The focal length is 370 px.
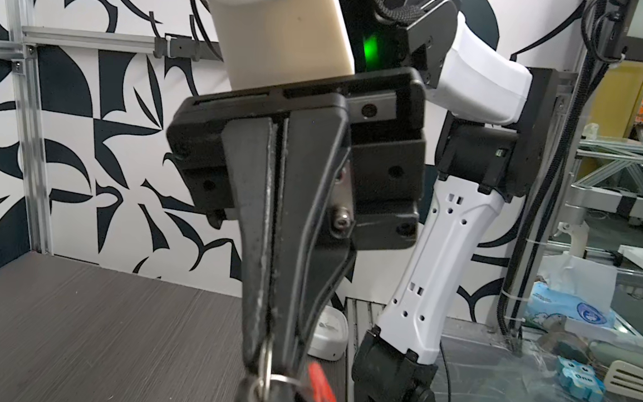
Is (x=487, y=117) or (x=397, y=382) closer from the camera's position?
(x=487, y=117)

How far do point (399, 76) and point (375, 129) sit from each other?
0.067 ft

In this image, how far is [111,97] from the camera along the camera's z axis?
2.338 feet

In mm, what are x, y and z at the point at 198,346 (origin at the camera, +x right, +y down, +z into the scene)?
(-205, 224, 597)

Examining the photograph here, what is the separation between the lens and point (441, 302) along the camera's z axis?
1.447ft

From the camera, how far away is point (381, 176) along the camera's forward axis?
15.8 cm

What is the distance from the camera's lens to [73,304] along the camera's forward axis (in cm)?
62.9

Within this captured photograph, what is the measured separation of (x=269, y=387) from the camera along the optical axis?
3.43 inches

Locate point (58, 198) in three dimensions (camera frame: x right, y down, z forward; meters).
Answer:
(-0.616, -0.006, 0.783)

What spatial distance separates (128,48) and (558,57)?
74.6 cm

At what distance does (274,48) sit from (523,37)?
645mm

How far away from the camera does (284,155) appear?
0.124 m

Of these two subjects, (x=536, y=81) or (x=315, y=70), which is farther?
(x=536, y=81)

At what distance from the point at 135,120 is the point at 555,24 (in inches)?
29.90

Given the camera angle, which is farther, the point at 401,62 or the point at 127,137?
the point at 127,137

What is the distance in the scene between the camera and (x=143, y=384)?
0.510 meters

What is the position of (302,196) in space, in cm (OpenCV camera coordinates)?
(-0.6, -0.1, 11.5)

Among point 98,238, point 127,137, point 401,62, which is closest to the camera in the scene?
point 401,62

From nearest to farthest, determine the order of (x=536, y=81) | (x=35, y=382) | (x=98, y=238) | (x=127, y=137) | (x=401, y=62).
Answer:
(x=401, y=62)
(x=536, y=81)
(x=35, y=382)
(x=127, y=137)
(x=98, y=238)

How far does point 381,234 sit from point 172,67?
0.668m

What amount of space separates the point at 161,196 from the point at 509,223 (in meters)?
0.689

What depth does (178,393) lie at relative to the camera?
0.508 metres

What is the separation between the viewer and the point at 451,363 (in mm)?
678
